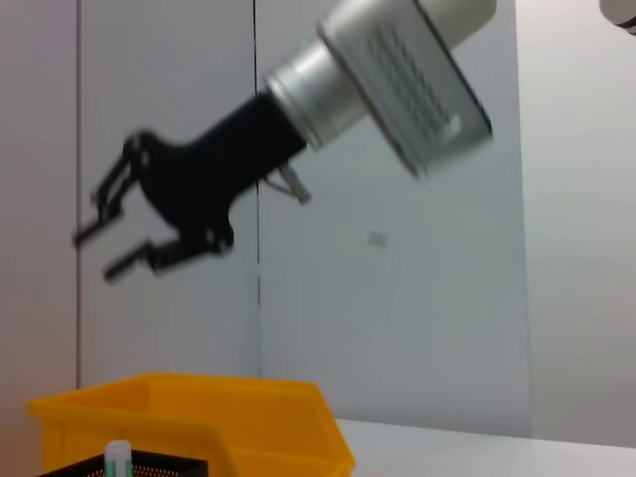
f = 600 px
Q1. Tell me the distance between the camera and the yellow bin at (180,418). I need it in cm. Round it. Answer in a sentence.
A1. I'd say 40 cm.

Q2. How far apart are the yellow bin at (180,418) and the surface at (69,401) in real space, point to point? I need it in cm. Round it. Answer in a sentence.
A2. I get 15 cm.

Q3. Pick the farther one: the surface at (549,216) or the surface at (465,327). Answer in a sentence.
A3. The surface at (549,216) is more distant.

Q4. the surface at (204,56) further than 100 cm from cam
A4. no

